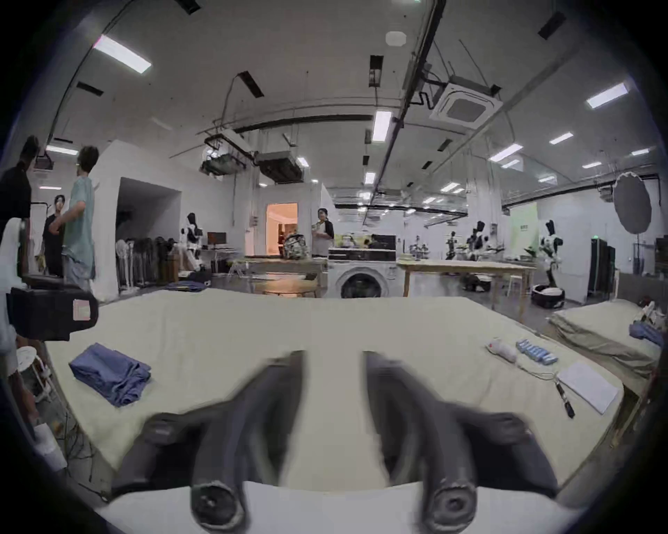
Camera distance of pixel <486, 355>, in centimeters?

43.8 cm

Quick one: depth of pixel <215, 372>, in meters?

0.386 m

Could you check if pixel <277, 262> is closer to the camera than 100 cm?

no

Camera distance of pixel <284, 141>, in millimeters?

6973 mm

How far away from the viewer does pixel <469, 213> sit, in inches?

223.4 in

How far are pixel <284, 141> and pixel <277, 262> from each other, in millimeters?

7469 mm

